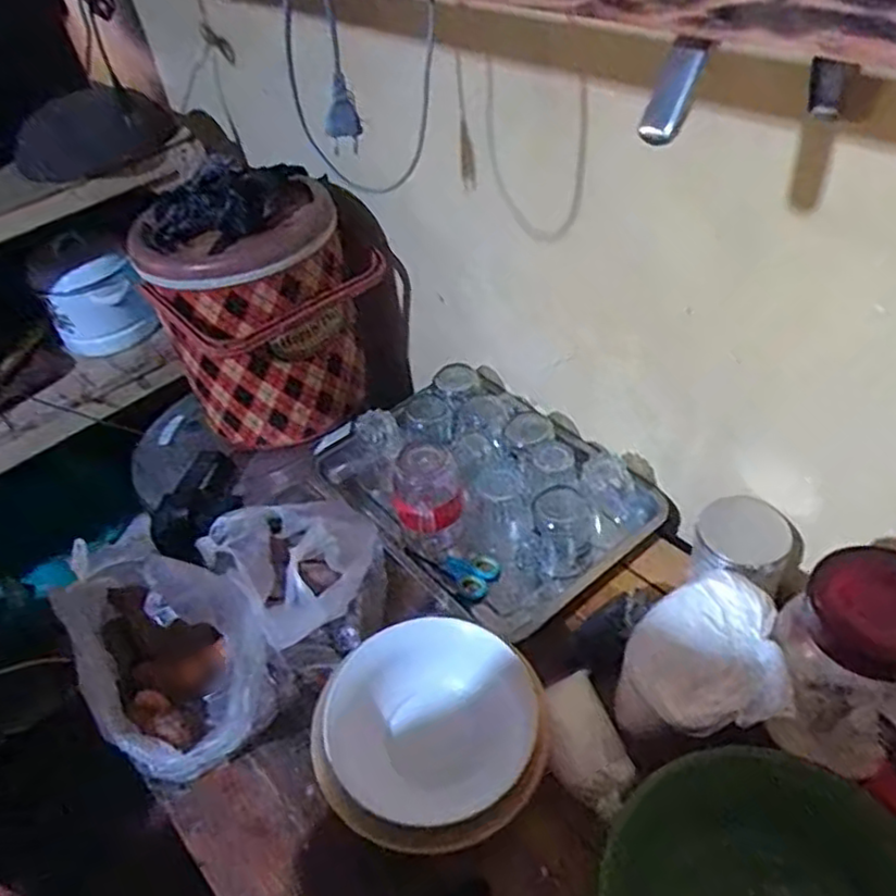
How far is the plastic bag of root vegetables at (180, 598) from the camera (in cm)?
72.5
